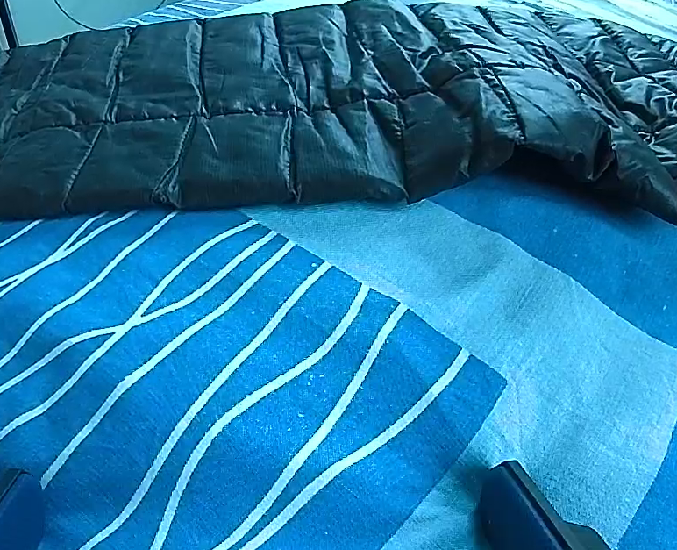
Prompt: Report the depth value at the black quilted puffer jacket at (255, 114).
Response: 18.8cm

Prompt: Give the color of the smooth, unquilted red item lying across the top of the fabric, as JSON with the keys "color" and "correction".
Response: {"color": "black", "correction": "The item lying across the fabric is dark and quilted, not red and smooth."}

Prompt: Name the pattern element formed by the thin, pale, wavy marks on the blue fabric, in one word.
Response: Lines

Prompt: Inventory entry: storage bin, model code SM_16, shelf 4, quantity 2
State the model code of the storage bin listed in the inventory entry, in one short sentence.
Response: The storage bin's model code is SM_16.

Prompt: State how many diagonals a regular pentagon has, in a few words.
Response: Five diagonals

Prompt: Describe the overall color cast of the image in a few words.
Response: Strong cool blue-cyan tint

